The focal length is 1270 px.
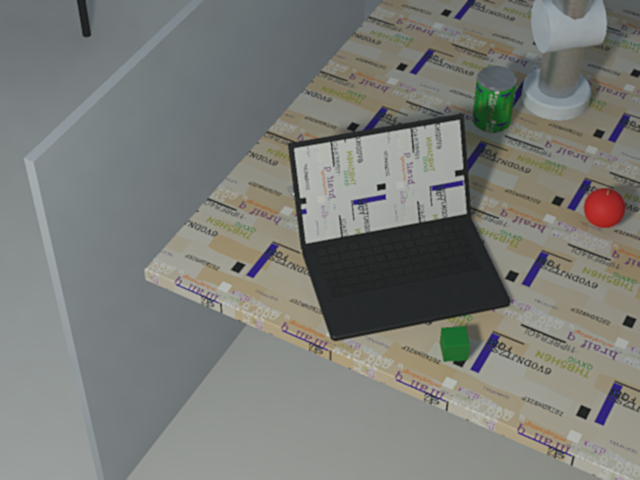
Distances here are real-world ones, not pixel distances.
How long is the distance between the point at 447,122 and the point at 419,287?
0.289 meters

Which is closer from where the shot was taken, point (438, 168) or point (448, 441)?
point (438, 168)

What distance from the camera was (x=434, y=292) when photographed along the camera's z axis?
6.948 ft

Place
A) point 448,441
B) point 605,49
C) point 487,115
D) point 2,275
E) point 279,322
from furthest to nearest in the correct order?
point 2,275 > point 448,441 > point 605,49 > point 487,115 > point 279,322

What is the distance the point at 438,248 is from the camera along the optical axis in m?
2.186

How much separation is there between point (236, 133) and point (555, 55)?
2.456 ft

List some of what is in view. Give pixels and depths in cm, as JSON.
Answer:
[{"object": "can", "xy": [494, 99], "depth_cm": 235.1}, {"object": "cube", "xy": [454, 343], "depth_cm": 200.6}]

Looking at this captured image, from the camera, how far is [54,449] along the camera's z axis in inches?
116.39

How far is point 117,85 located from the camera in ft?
7.413

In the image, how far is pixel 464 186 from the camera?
2218mm

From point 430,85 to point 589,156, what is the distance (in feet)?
1.158

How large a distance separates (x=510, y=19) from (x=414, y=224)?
666 mm

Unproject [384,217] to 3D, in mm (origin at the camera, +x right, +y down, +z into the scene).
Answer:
(112, -39, 2202)

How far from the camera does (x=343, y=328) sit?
206.4cm

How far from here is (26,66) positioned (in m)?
3.947

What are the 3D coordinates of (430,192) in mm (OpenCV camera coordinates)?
(192, -83, 2206)

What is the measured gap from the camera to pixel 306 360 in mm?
3138

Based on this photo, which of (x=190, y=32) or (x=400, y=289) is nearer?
(x=400, y=289)
